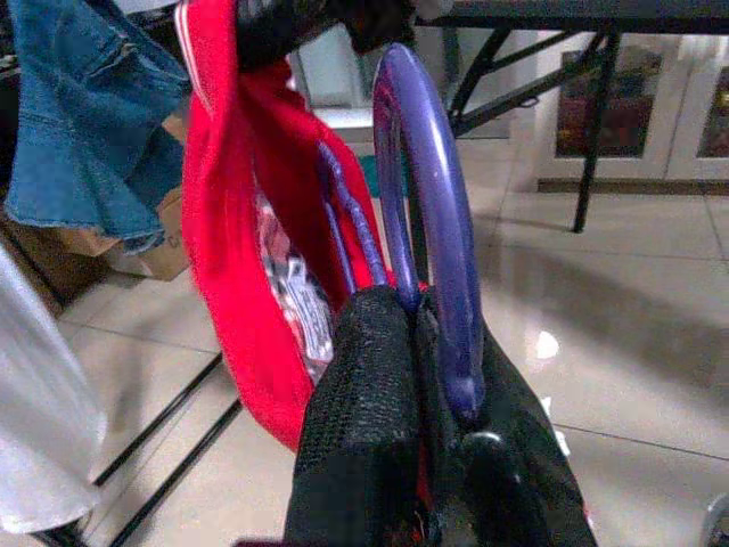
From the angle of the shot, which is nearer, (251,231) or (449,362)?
(449,362)

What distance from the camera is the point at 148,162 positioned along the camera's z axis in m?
0.81

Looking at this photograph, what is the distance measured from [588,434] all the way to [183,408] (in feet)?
2.73

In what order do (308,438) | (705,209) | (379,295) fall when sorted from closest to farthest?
1. (308,438)
2. (379,295)
3. (705,209)

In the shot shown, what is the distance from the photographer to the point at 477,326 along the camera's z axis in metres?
0.06

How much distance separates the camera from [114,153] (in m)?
0.69

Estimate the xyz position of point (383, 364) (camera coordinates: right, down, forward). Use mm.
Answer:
(2, 13, 66)

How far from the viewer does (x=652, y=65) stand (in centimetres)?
121.9

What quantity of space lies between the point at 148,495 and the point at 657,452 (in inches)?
36.49

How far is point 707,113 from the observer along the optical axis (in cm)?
122.3

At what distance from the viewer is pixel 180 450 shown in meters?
0.95

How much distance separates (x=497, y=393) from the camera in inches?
2.40

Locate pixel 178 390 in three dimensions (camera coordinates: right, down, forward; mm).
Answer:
(-440, 267, 1066)

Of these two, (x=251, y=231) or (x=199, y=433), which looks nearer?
(x=251, y=231)

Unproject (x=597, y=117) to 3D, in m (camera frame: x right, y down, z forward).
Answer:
(0.553, -0.379, 1.121)

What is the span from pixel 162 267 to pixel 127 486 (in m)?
0.67

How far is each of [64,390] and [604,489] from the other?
907 mm

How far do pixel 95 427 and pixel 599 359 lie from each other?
3.146 ft

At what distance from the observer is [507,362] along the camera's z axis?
0.223 feet

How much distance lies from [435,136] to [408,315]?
3.5 centimetres

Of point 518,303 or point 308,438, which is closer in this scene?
point 308,438

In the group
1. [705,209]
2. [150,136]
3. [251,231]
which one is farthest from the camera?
[705,209]

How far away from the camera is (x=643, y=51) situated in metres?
1.21
